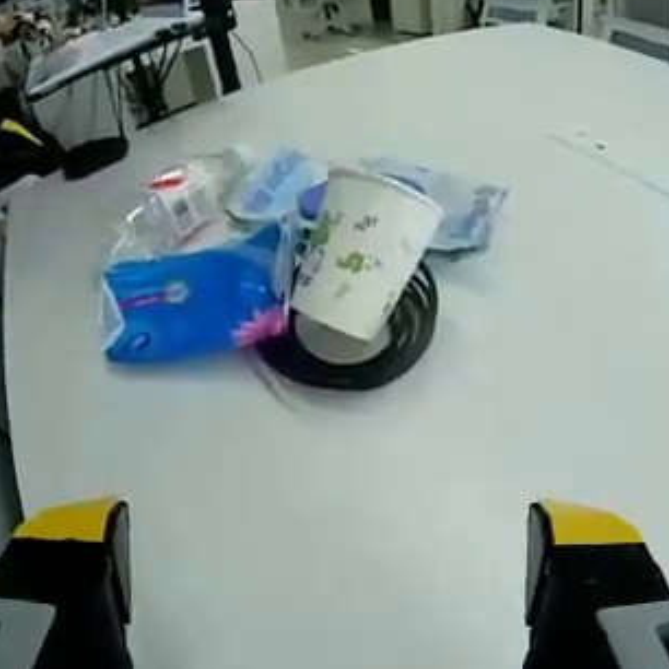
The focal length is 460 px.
Query: Please work out how wide the paper cup at 372,232 is. [inches] Format: JSON
Result: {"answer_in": 2.2}
Query: how big is the paper cup at 372,232 lengthwise
[inches] Format: JSON
Result: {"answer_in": 3.1}
Query: Guess how far the paper cup at 372,232 is from the lens. [inches] Format: JSON
Result: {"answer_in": 9.0}
